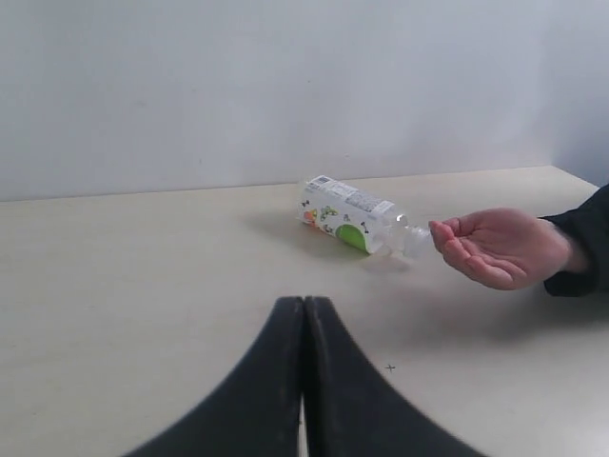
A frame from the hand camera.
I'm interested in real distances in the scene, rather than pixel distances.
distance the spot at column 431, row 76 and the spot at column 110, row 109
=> 0.475 m
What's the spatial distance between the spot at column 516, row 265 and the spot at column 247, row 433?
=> 0.421 m
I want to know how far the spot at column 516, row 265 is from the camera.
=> 0.431 m
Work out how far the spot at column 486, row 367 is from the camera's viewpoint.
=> 0.440 m
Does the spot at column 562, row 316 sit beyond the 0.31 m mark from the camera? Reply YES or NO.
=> YES
